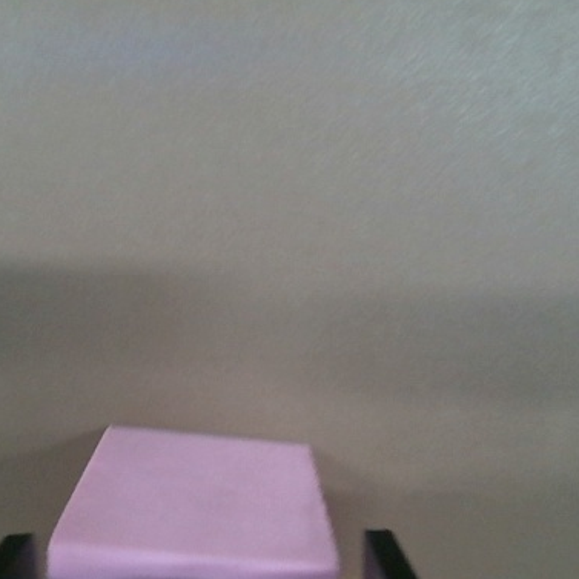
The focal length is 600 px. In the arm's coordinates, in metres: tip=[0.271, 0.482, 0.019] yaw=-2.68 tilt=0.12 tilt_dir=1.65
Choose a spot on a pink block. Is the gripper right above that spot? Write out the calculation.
Pink block: pixel (192, 572)
Spot straight below the gripper: (202, 542)
Gap right in the picture ≈ 0.003 m
Gap up in the picture ≈ 0.019 m (as if seen from straight overhead; perspective puts the point's pixel below the landing spot)
Picture right, in the arm's axes = (cos(yaw), sin(yaw)) = (cos(-2.68), sin(-2.68)) = (-0.895, -0.445)
Picture up, in the arm's axes = (-sin(yaw), cos(yaw)) = (0.445, -0.895)
Move = gap right × picture right + gap up × picture up = 0.003 × (-0.895, -0.445) + 0.019 × (0.445, -0.895) = (0.006, -0.018) m
Goal = tip + move = (0.271, 0.482) + (0.006, -0.018) = (0.277, 0.464) m
Distance to move = √(0.006² + (-0.018)²) = 0.019 m
Lined up (within 0.02 m)? 0.019 < 0.02, so yes
